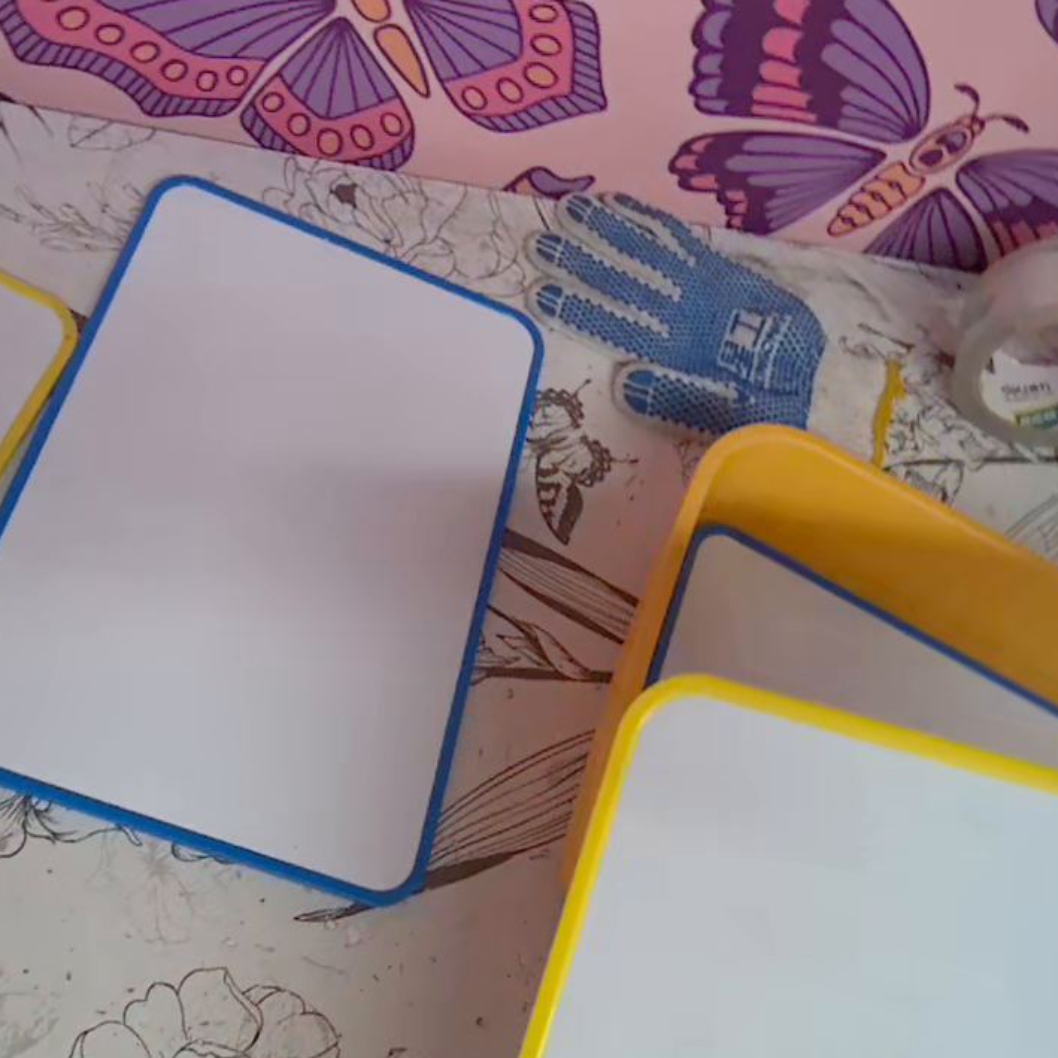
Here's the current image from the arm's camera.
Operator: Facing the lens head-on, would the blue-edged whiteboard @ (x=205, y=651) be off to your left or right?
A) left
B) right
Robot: B)
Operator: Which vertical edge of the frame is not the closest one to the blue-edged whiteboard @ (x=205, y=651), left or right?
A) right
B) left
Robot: A)
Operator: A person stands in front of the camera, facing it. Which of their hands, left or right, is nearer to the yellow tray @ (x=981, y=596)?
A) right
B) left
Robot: B)
